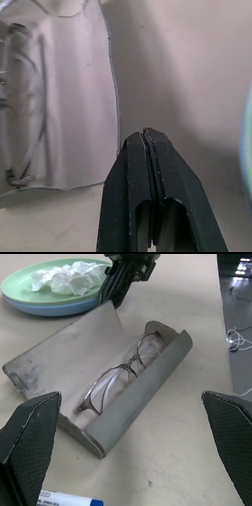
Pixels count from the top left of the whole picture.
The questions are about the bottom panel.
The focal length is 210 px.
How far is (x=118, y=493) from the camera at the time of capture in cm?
14.3

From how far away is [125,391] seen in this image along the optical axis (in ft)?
0.590

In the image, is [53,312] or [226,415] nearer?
[226,415]

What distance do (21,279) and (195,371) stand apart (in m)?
0.329

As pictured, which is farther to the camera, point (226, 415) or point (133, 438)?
point (133, 438)

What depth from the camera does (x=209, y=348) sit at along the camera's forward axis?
25.6 cm

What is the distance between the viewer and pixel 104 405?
0.186 meters

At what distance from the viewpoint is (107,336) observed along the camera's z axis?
0.237 metres

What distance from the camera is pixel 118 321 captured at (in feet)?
0.830

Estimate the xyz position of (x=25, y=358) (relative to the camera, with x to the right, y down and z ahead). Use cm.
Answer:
(-8.4, -1.8, 16.8)

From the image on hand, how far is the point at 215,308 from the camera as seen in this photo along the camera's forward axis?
327mm

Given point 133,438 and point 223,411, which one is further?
point 133,438

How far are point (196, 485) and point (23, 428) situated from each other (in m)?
0.133

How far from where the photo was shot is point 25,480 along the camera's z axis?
62 millimetres

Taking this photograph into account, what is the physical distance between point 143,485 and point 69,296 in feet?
0.902

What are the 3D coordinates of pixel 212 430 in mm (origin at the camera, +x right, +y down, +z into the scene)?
(41, 24, 99)

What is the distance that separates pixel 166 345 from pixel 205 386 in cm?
6.5
